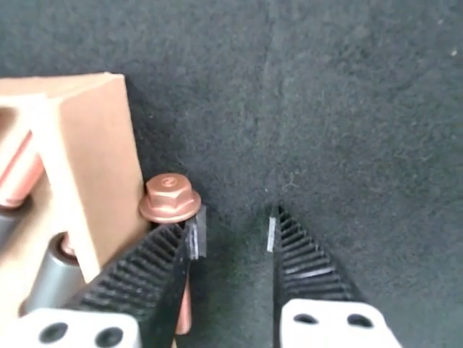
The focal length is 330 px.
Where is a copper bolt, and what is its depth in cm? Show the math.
Position in the image: (170, 198)
Edge pixels: (143, 197), (200, 197)
Apparent size = 200 - 143 = 57 px
True size ~ 2.1 cm
Depth = focal length * true size / apparent size = 330 * 2.1 / 57 = 12.2 cm
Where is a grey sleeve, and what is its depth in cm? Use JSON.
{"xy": [47, 278], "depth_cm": 12.5}
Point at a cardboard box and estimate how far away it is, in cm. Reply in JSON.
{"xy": [95, 160], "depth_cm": 10.4}
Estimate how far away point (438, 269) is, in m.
0.14
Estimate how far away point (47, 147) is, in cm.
9.0
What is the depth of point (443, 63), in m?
0.11
